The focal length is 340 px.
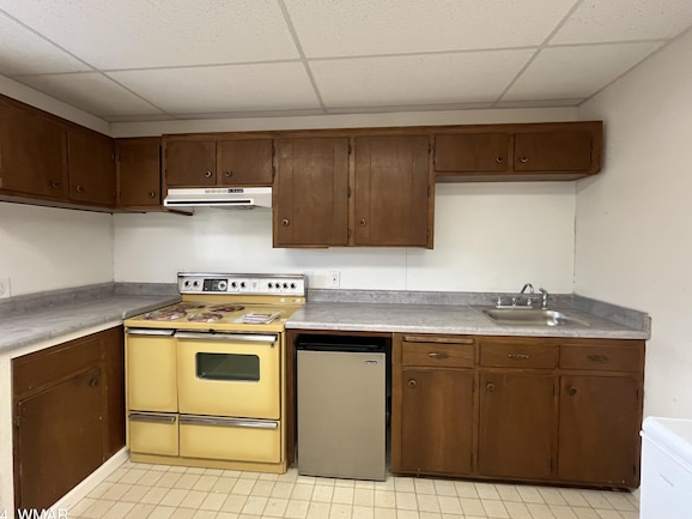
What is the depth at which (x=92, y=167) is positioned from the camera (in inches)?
88.7

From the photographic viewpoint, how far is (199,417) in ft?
6.85

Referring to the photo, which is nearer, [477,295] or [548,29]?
[548,29]

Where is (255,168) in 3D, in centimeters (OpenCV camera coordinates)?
(-61, -62, 231)

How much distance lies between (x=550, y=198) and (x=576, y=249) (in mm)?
404

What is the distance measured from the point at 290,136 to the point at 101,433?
212 centimetres

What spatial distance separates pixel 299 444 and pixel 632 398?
183 cm

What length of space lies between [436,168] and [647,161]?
1.06 metres

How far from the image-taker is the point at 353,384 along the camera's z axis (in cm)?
197

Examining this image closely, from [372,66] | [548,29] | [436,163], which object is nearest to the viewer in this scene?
[548,29]

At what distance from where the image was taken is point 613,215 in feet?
6.65

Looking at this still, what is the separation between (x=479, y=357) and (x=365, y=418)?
730mm

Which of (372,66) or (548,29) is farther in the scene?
(372,66)

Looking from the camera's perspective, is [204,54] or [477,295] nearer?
[204,54]

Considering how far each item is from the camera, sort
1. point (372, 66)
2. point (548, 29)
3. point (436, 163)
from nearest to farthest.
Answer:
point (548, 29)
point (372, 66)
point (436, 163)

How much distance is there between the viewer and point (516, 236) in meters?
2.49

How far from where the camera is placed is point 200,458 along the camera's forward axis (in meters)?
2.11

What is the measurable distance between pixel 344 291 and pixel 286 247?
576 mm

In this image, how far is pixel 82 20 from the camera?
1.40 metres

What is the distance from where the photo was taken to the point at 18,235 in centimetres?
204

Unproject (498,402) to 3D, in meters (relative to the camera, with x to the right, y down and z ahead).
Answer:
(0.85, 0.79, 1.93)

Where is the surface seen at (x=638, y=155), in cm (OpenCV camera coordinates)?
(155, -55, 182)

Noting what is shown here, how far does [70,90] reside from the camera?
6.88ft
